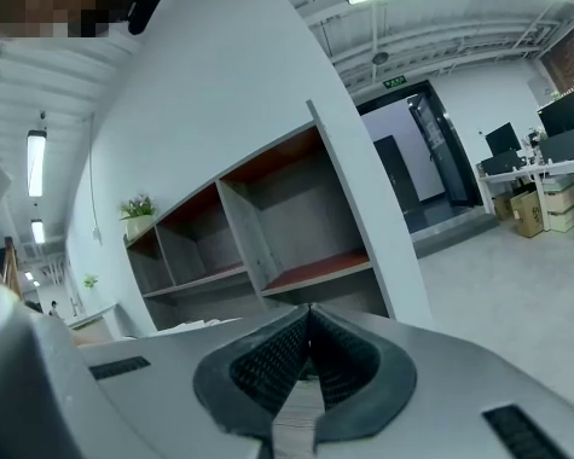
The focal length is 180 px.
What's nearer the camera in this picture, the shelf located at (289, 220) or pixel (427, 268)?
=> shelf located at (289, 220)
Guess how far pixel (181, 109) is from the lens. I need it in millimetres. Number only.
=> 604
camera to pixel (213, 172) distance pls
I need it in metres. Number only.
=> 0.567
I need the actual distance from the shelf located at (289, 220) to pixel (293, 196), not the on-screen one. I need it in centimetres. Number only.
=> 6.5
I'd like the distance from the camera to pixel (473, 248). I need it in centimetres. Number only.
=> 164.0
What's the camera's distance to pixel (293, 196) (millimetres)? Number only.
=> 471
